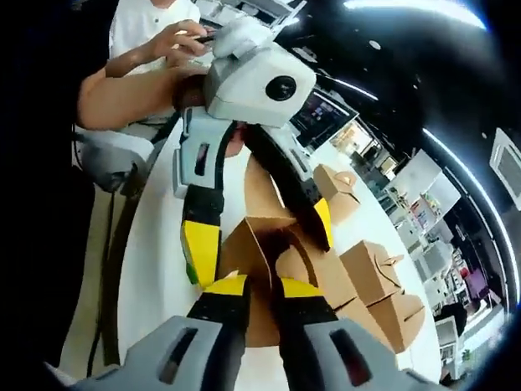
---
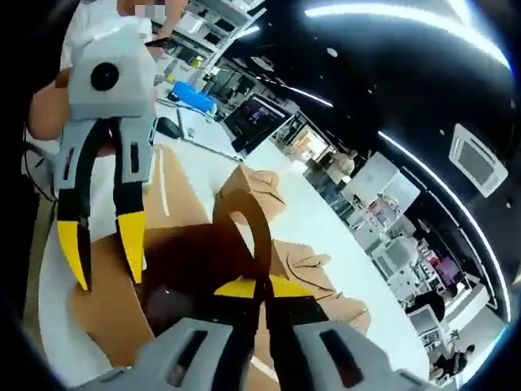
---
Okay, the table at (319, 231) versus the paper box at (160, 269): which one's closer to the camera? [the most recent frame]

paper box

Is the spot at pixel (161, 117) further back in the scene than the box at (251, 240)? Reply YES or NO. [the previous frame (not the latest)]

YES.

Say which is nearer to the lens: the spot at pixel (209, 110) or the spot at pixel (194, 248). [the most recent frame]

spot at pixel (194, 248)

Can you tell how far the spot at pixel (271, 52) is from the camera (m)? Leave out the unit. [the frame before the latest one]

0.079

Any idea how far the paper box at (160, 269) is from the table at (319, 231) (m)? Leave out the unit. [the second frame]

0.576

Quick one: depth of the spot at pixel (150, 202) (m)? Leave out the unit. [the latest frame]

0.134

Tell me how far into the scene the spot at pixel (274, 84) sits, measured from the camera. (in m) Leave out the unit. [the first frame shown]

0.100

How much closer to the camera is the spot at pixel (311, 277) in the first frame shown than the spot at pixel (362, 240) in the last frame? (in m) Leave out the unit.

2.488

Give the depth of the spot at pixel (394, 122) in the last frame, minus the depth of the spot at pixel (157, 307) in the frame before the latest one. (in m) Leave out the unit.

2.360

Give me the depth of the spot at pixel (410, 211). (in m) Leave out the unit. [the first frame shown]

2.506

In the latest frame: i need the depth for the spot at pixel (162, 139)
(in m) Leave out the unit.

0.401

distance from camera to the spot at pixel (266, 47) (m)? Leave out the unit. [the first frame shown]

0.081

